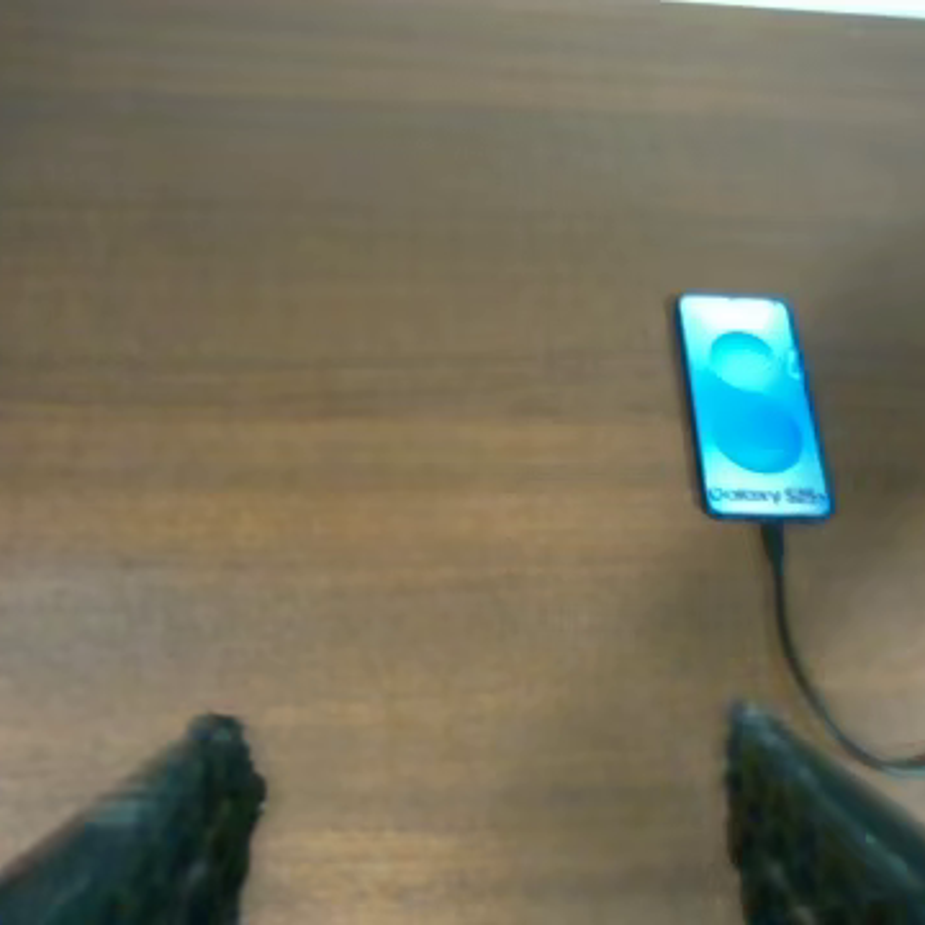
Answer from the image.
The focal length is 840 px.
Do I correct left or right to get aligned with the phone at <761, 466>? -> To center on the phone at <761, 466>, the arm must translate right.
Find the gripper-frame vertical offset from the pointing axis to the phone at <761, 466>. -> The TCP, moving up or down in gripper coordinates to center on the phone at <761, 466>, needs to go 14.2cm down.
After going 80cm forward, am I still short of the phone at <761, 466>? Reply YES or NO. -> NO
